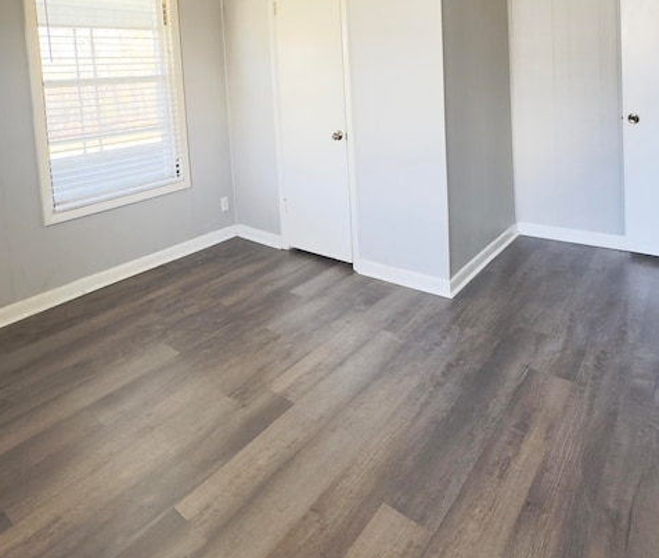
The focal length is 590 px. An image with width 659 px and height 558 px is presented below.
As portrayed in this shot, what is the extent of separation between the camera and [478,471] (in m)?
2.13

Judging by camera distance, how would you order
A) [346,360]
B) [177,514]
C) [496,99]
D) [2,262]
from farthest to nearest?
[496,99]
[2,262]
[346,360]
[177,514]

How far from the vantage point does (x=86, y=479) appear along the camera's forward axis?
86.8 inches

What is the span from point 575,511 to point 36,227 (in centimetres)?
347

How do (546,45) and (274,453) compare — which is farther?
(546,45)

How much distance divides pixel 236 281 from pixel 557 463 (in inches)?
105

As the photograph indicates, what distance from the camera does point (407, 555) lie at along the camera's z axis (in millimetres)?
1753

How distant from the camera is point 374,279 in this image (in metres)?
4.15

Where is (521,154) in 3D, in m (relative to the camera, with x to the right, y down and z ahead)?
(1.54, -0.99, 4.79)

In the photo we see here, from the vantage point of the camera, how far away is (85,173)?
409 centimetres

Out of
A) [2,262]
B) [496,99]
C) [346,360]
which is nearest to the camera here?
[346,360]

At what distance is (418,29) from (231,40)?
1897mm

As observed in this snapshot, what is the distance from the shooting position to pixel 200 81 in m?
4.80

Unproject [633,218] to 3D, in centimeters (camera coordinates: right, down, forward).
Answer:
(215, -43, 419)

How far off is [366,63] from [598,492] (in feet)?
9.60

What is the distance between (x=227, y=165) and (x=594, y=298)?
3113mm

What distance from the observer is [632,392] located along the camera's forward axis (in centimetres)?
257

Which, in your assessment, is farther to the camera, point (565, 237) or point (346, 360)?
point (565, 237)

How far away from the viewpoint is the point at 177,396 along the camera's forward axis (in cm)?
278

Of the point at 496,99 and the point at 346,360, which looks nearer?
the point at 346,360

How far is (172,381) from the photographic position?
9.59 ft

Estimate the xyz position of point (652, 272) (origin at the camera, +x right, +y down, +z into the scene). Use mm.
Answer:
(2162, -44, 3939)

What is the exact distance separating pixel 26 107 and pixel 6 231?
77 centimetres
